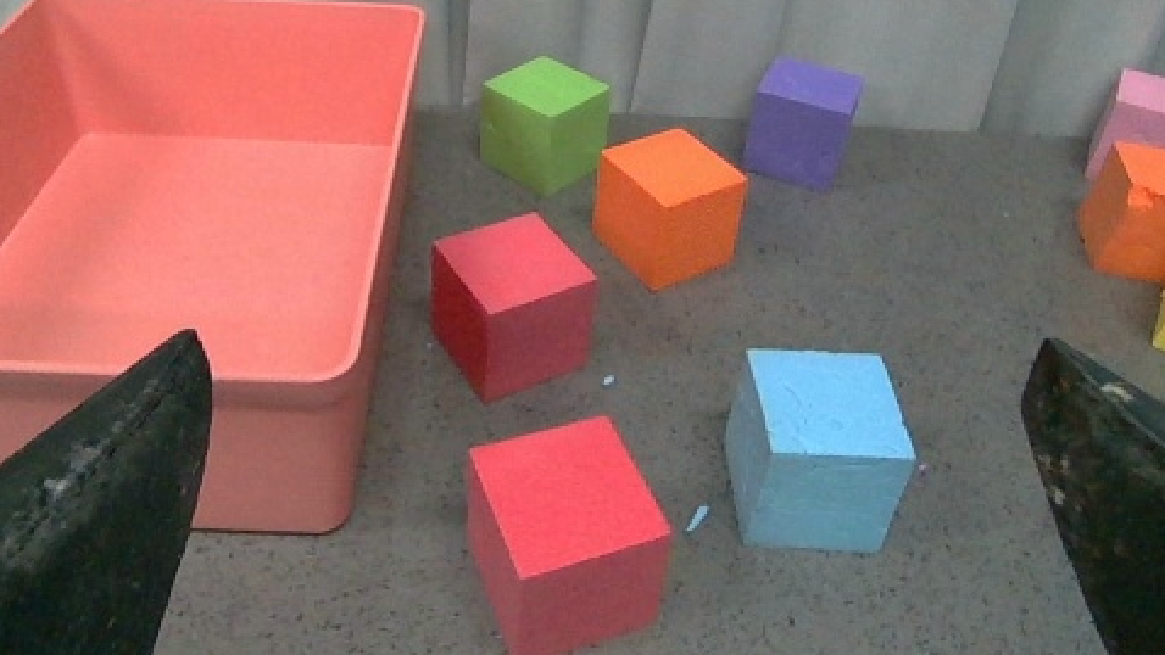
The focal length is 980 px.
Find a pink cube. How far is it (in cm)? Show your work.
Location: (566, 529)
Endpoints: (535, 433), (603, 638)
Size in the image = √((603 - 535)² + (638 - 433)²) = 216 px
Actual size ≈ 8.2 cm
Distance from the camera = focal length × actual size / size in the image = 980 × 8.2 / 216 = 37.2 cm
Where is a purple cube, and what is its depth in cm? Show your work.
Location: (805, 103)
Endpoints: (784, 178), (816, 65)
Size in the image = √((816 - 784)² + (178 - 65)²) = 117 px
Actual size ≈ 8.0 cm
Distance from the camera = focal length × actual size / size in the image = 980 × 8.0 / 117 = 67.0 cm
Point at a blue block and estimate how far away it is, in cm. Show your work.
Location: (822, 458)
Endpoints: (816, 549), (825, 355)
Size in the image = √((825 - 816)² + (549 - 355)²) = 194 px
Actual size ≈ 8.3 cm
Distance from the camera = focal length × actual size / size in the image = 980 × 8.3 / 194 = 41.9 cm
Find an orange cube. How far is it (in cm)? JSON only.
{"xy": [1151, 200], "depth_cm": 57.2}
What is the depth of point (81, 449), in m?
0.077
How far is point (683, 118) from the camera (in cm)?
73.6
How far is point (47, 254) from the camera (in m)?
0.559
